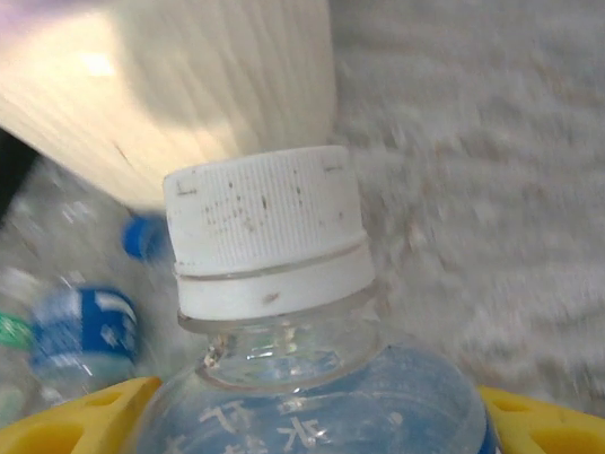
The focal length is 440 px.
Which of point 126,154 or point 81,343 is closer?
point 126,154

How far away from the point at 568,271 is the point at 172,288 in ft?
0.918

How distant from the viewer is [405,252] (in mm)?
312

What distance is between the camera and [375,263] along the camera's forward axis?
31.3 centimetres

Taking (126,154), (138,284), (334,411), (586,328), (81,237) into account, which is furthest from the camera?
(81,237)

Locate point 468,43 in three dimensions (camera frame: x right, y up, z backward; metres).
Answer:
(0.142, 0.156, -0.375)

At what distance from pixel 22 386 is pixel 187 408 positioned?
1.110 ft

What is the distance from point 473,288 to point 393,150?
12.3cm

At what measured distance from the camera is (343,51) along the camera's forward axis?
0.399 m

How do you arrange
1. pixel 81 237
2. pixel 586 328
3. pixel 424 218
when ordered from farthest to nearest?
pixel 81 237, pixel 424 218, pixel 586 328

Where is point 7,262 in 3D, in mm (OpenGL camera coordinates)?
(-254, -31, -379)

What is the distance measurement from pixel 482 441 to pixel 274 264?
0.041 metres

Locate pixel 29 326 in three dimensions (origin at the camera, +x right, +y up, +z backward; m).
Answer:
(-0.174, -0.064, -0.279)

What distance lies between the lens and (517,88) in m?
0.347

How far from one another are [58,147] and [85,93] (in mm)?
59

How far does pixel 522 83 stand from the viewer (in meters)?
0.349

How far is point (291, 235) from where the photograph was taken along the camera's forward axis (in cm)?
6.8

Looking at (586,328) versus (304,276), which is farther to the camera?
(586,328)

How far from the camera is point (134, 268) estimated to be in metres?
0.351

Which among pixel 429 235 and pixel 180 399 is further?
pixel 429 235

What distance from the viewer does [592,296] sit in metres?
0.275

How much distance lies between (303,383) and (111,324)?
25.5 centimetres

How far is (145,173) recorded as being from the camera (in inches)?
10.37
